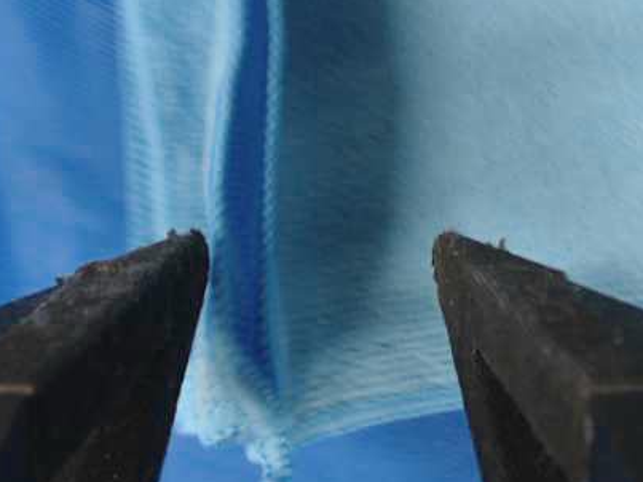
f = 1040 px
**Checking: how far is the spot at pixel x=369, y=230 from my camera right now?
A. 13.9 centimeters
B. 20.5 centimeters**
B. 20.5 centimeters

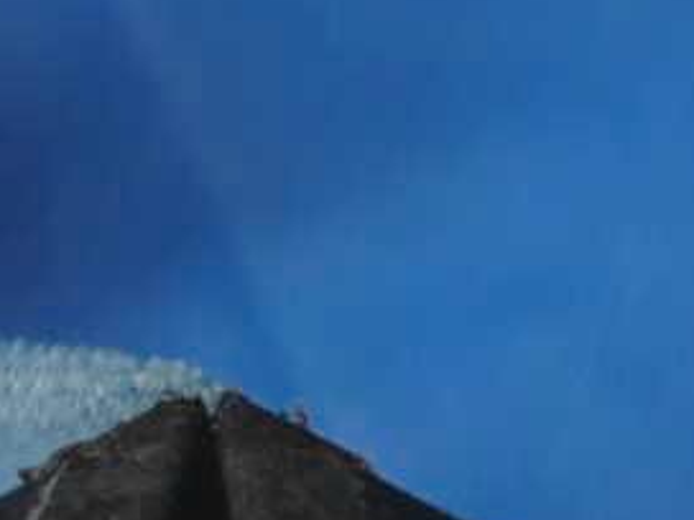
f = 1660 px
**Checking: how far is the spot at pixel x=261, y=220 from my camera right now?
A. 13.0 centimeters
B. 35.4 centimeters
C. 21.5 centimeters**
B. 35.4 centimeters

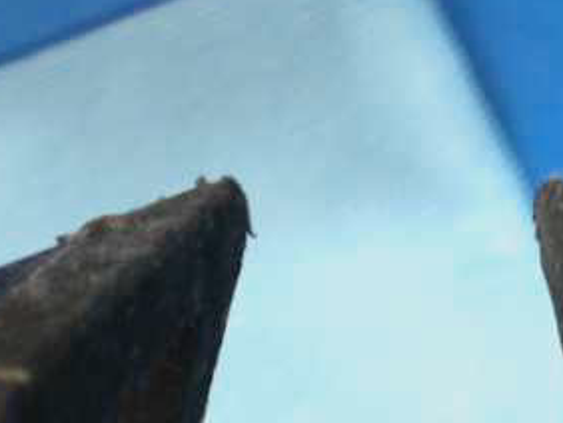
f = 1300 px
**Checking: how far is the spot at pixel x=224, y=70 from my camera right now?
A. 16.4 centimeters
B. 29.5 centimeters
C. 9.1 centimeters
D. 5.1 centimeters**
B. 29.5 centimeters

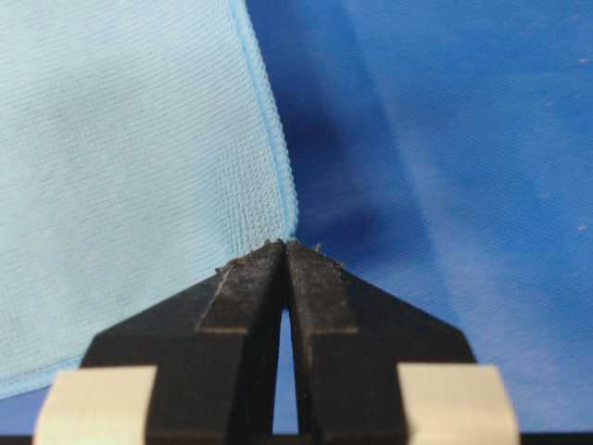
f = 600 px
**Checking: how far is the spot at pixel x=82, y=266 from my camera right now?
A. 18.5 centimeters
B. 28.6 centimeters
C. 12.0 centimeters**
A. 18.5 centimeters

